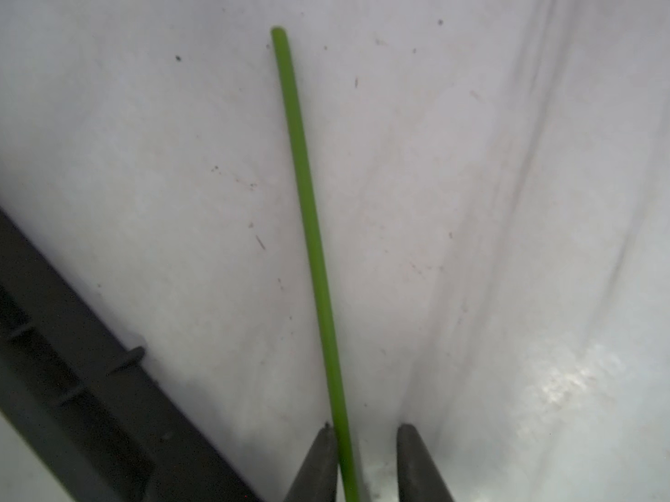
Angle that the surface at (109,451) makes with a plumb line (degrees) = 39
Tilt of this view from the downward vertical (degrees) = 13
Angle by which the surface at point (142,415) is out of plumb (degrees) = 6
